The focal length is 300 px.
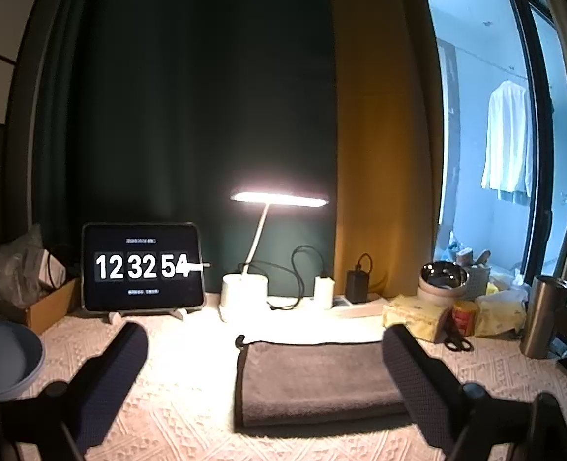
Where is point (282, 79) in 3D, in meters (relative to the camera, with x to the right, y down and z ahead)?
(0.002, -0.319, 0.582)

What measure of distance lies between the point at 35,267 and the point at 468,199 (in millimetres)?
2802

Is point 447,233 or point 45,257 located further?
point 447,233

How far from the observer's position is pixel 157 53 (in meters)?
0.535

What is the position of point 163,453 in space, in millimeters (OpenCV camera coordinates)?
(-120, 230, 230)

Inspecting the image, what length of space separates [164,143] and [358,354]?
0.557 metres

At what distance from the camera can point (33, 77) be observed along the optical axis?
0.417m

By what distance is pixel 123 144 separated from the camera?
56.0 centimetres

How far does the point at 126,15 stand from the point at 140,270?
0.584m

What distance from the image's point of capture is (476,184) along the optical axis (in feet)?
7.277

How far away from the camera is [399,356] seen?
91mm

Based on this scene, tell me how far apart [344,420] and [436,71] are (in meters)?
0.723

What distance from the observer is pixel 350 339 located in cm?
53.1

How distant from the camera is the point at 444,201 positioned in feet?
7.619

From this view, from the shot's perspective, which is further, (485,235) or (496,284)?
(485,235)

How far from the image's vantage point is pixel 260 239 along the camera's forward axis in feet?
2.114

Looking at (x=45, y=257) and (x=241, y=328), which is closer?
(x=45, y=257)

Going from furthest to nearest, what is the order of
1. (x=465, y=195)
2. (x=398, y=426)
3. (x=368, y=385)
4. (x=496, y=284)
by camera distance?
(x=465, y=195)
(x=496, y=284)
(x=368, y=385)
(x=398, y=426)

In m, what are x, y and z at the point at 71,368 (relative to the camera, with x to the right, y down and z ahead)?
(-0.303, 0.197, 0.320)

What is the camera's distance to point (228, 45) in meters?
0.554

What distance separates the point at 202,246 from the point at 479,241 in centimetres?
256.8

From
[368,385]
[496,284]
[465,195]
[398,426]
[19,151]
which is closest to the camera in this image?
[398,426]

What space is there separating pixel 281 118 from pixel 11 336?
65.6 cm
